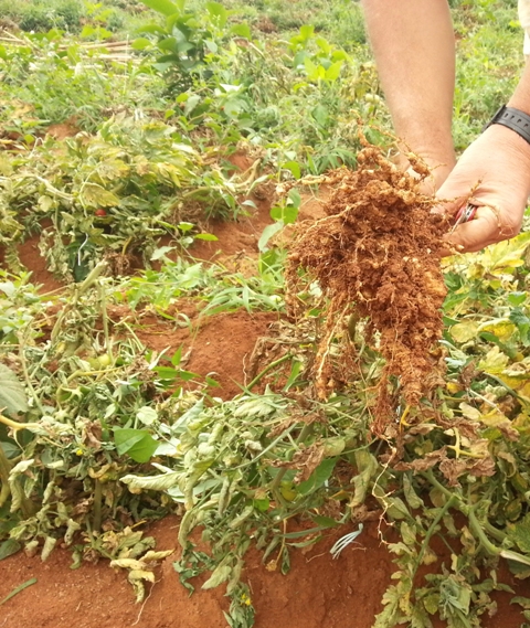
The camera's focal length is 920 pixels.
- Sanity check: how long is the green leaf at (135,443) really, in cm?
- roughly 5.4 centimeters
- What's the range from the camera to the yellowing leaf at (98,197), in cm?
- roughly 173.0 centimeters
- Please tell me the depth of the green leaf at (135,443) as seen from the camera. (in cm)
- roughly 114.2 centimeters
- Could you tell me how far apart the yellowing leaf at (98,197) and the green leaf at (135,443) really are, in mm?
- roughly 716 millimeters
